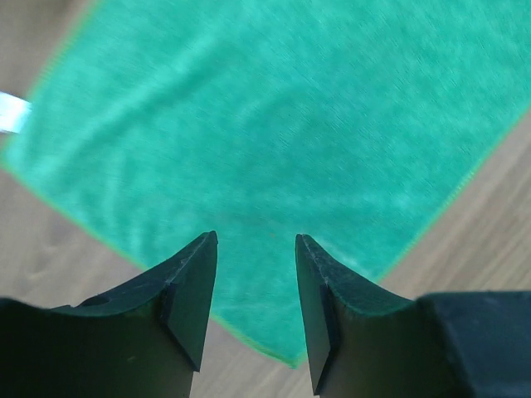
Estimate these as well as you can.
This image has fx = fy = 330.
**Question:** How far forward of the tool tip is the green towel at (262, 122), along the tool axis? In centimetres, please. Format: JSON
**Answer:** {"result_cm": 11.1}

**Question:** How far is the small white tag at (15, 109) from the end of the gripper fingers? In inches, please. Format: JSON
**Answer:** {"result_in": 8.2}

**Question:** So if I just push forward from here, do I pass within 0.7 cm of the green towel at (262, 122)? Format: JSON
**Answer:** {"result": false}

